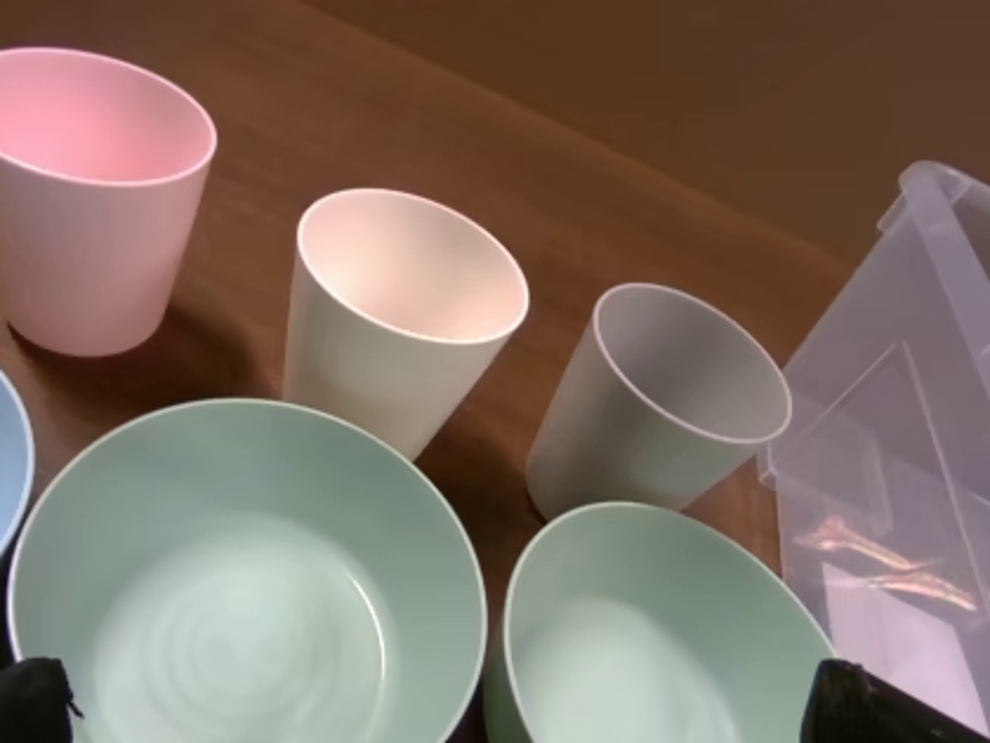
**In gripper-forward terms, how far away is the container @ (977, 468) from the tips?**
around 5.3in

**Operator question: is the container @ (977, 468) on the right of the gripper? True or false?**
true

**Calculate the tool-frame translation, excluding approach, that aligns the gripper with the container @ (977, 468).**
right by 6.5in and down by 1.7in

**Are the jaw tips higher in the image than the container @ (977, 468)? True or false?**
false

